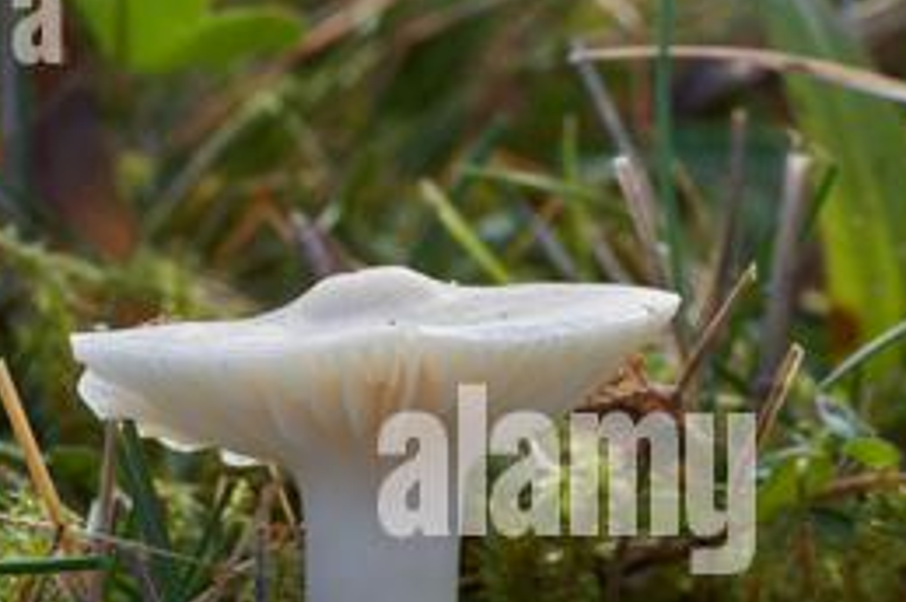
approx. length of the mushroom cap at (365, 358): 3.9 cm
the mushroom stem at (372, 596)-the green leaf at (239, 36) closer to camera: The mushroom stem
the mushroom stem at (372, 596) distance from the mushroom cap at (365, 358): 2.2 cm
